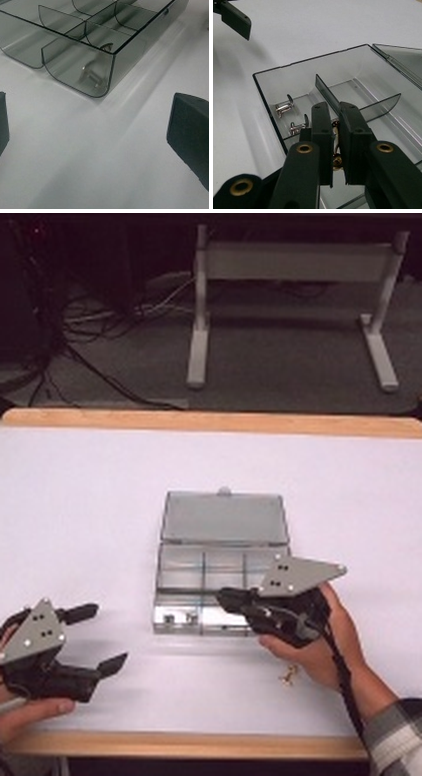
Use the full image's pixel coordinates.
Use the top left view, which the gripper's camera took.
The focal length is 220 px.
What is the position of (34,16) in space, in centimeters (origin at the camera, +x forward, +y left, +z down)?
(22.3, 7.3, -9.3)

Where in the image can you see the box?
[82,34]

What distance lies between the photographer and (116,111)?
0.164 meters

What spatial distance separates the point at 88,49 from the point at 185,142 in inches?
3.34

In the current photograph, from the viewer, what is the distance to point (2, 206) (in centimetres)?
10.5

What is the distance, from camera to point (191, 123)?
0.080 m

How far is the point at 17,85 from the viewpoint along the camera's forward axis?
171mm

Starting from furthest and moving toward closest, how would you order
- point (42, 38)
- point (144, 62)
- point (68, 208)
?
point (144, 62) → point (42, 38) → point (68, 208)

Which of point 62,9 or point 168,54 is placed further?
point 62,9

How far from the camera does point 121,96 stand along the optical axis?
0.177m

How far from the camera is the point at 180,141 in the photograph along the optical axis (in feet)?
0.282

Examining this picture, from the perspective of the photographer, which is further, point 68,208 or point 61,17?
point 61,17

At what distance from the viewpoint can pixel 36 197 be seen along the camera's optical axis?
11.1 cm

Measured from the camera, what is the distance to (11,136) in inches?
5.34

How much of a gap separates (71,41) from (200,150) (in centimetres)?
10.3

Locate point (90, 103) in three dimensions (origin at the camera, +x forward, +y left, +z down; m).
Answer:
(0.166, 0.011, -0.001)

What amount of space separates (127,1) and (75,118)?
179mm
